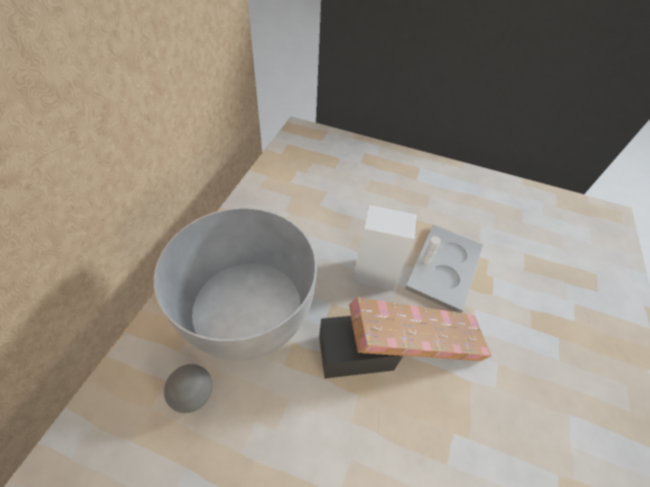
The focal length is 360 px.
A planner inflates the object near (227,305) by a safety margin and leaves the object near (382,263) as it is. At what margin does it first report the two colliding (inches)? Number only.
2.8
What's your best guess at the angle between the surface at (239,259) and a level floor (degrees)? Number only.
67
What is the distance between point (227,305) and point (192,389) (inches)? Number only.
5.6
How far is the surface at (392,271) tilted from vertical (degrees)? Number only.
0
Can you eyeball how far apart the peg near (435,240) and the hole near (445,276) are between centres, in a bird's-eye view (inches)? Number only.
1.6
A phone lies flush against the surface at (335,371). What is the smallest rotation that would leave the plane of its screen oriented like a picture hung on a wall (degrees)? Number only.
0
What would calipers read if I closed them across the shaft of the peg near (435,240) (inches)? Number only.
0.6
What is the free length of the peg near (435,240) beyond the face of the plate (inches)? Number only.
2.1
